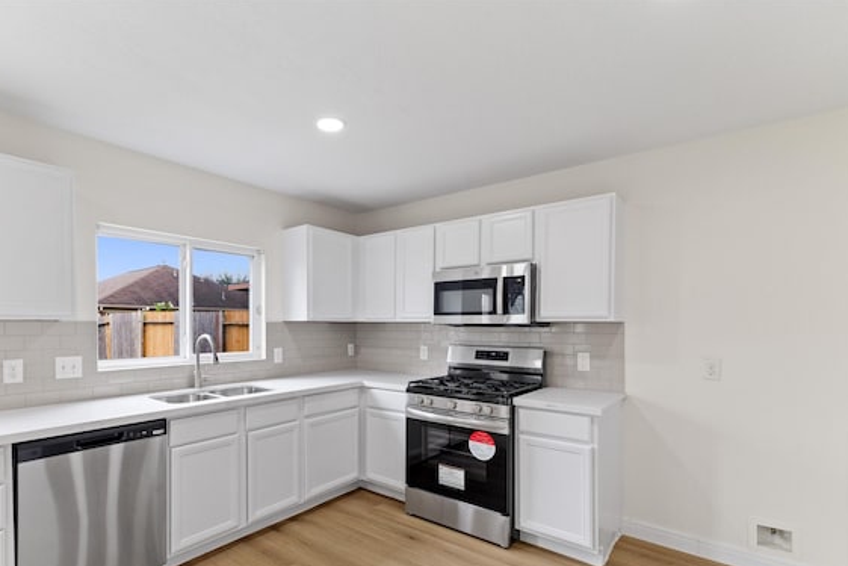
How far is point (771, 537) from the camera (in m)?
2.547
